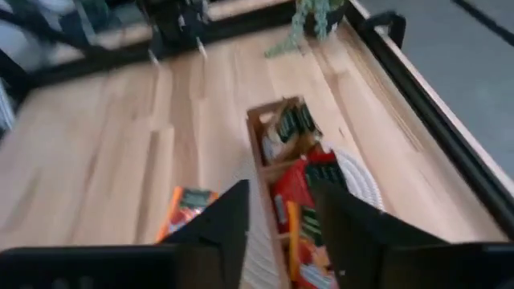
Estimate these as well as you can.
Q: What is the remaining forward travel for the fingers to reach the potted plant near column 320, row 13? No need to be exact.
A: 41 cm
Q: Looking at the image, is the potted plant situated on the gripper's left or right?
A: right
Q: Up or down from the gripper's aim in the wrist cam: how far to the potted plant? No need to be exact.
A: up by 11 cm
